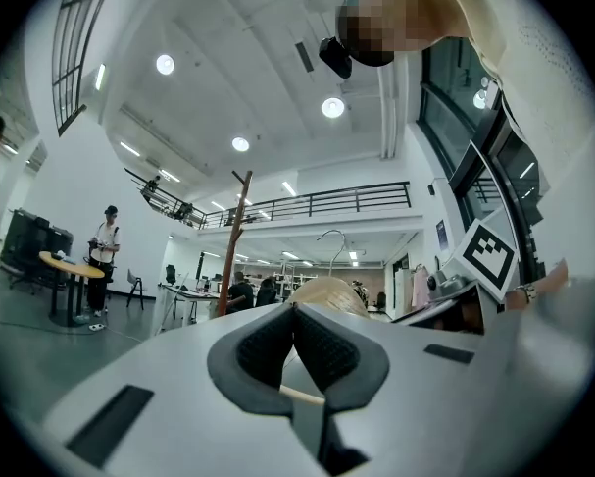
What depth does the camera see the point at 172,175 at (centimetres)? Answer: 653.9 centimetres
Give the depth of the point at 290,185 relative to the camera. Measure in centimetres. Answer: 685.6 centimetres
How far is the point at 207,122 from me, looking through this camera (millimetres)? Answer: 4126 millimetres
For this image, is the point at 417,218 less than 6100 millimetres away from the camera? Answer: Yes
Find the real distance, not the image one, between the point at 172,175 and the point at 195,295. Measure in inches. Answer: 335.9 inches
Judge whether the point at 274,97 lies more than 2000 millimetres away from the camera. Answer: Yes
